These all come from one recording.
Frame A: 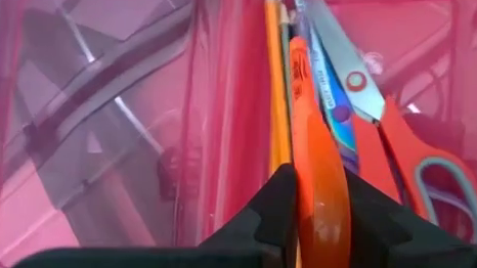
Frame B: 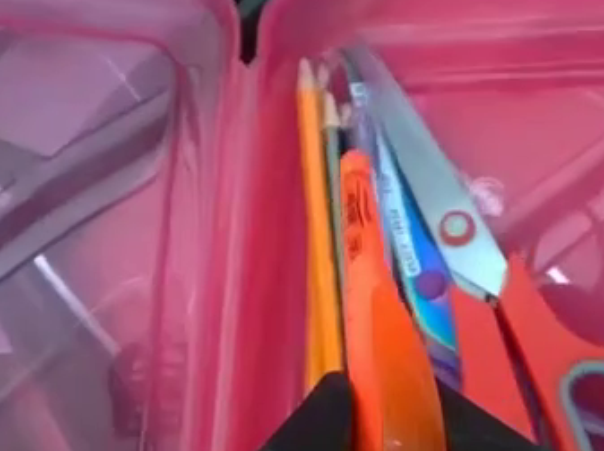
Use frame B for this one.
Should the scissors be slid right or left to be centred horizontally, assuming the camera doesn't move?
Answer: Left.
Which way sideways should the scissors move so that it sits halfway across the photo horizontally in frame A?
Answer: Left.
